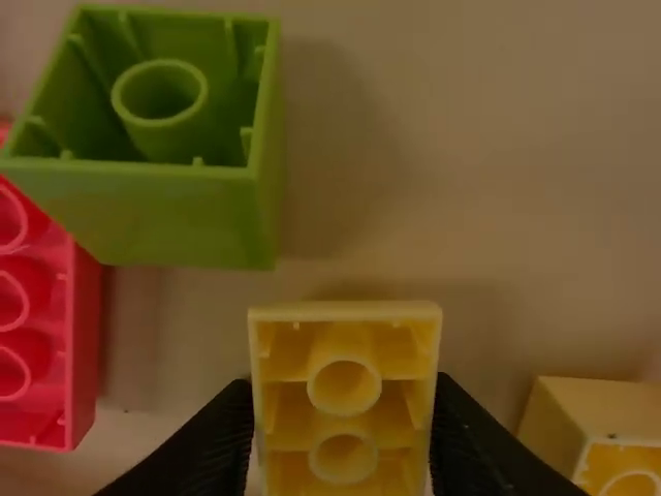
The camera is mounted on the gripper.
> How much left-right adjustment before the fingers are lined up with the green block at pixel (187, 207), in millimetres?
22 millimetres to the left
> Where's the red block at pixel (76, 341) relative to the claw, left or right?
Left
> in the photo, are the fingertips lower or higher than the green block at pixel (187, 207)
Lower
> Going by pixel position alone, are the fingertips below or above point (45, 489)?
Above
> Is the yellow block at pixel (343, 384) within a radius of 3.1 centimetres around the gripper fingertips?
Yep
